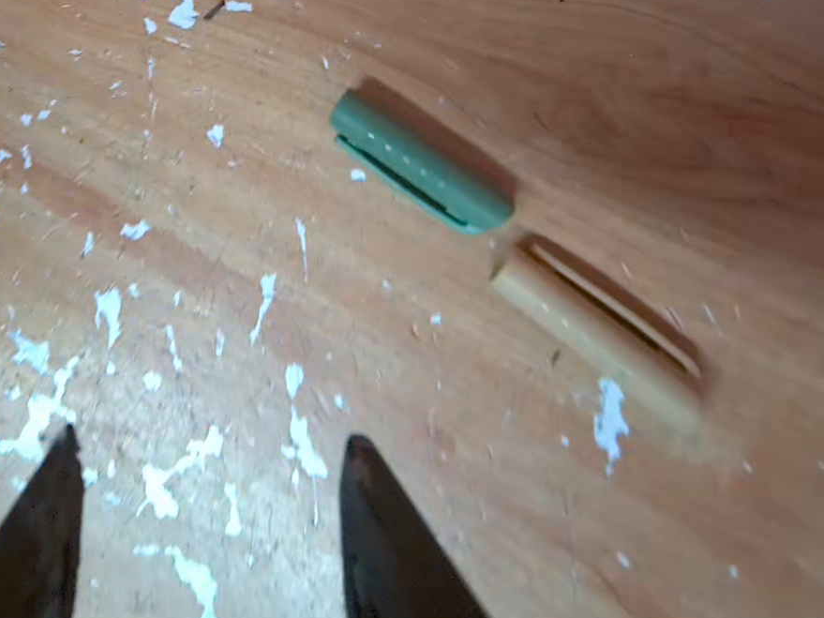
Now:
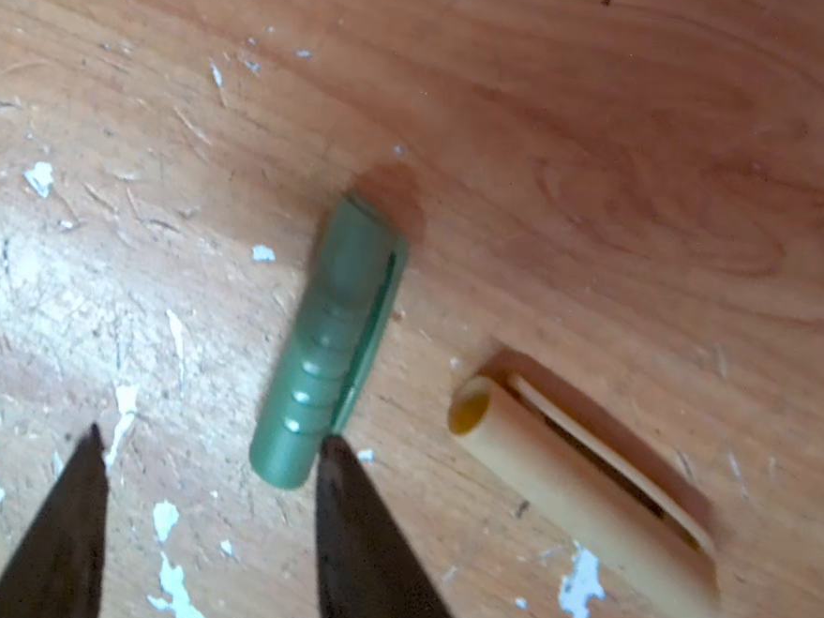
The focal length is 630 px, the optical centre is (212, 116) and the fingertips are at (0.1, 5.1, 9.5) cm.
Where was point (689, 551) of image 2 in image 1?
[685, 377]
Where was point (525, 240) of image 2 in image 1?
[530, 154]
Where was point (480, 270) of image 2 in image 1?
[502, 177]
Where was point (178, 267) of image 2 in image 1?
[302, 187]
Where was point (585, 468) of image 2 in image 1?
[593, 308]
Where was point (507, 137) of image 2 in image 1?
[510, 86]
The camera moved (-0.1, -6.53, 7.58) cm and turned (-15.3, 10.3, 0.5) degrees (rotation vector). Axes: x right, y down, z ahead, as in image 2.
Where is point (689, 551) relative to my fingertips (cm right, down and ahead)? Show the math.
Match in image 1: (685, 377)
Lens distortion: small
Without the rotation = (685, 377) rotated by (15.3, -10.3, -0.5) degrees = (506, 176)
Disparity in y = 176 - 551 = -375 px
Pixels from centre = 176 - 116 = 60 px
Depth = (focal length * move down - pixels from centre * move ahead) / disparity = (630 * (-6.53) - 60 * 7.58) / (-375) = (-4113.9 - 454.8) / (-375) = -4568.7 / (-375) = 12.2 cm
Right of the camera: about 9.3 cm
Down from the camera: about 7.9 cm
From the fingertips = (right, down, depth) - fingertips = (9.3, 7.9, 12.2) - (0.1, 5.1, 9.5) = (9.2, 2.8, 2.7) cm
Is that point where the fingertips would close? no
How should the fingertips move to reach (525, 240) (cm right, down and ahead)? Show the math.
Match in image 1: (530, 154)
Lens distortion: small
Without the rotation = (530, 154) rotated by (15.3, -10.3, -0.5) degrees = (402, -16)
Disparity in y = -16 - 240 = -256 px
Pixels from centre = -16 - 116 = -132 px
Depth = (focal length * move down - pixels from centre * move ahead) / disparity = (630 * (-6.53) - (-132) * 7.58) / (-256) = (-4113.9 - (-1000.56)) / (-256) = -3113.34 / (-256) = 12.2 cm
Right of the camera: about 6.0 cm
Down from the camera: about 2.2 cm
From the fingertips = (right, down, depth) - fingertips = (6.0, 2.2, 12.2) - (0.1, 5.1, 9.5) = (5.9, -2.9, 2.7) cm
Is that point where the fingertips would close? no
